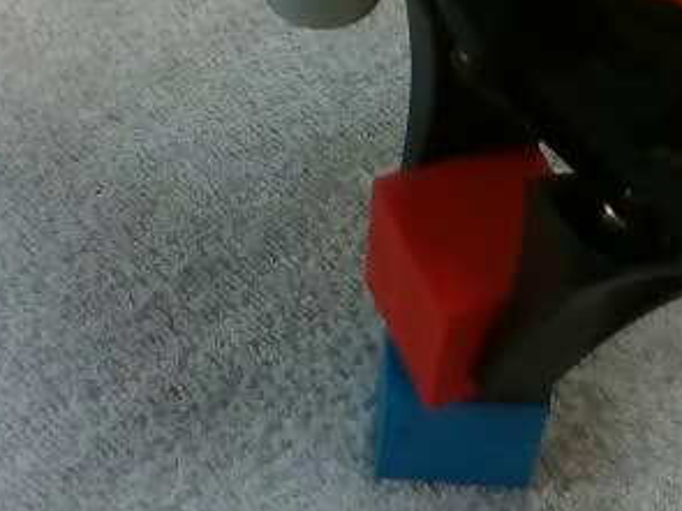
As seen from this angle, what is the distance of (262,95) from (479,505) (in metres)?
0.144

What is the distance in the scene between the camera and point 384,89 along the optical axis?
1.371ft

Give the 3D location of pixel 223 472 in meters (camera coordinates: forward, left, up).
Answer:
(0.337, 0.028, -0.052)

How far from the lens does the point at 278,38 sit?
428mm

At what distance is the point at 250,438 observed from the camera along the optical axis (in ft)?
1.124

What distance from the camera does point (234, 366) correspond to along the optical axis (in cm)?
35.6

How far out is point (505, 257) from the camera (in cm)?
27.0

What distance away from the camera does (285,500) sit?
332mm

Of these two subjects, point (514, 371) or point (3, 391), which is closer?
point (514, 371)

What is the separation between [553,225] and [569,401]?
11.6 centimetres

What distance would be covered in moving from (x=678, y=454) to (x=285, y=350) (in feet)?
0.336

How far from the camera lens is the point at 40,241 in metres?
0.379

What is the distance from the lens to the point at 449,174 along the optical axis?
281 millimetres

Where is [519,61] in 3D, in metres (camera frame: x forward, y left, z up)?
(0.234, -0.029, 0.032)

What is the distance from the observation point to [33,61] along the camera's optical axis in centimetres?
41.8

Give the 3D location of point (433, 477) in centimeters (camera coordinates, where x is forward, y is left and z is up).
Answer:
(33.2, -2.2, -5.3)

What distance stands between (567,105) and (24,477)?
169 millimetres

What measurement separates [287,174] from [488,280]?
0.450 feet

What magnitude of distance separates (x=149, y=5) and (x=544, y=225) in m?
0.219
